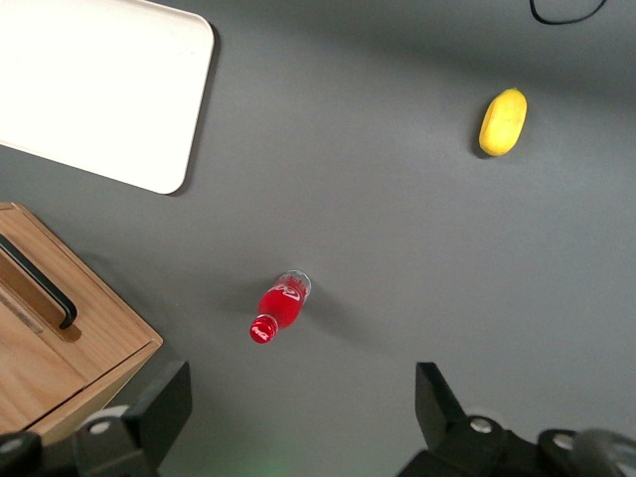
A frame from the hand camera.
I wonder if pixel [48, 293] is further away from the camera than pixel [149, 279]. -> No.
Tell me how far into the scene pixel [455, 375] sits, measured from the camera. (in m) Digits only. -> 0.619
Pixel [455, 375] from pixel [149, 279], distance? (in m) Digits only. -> 0.532
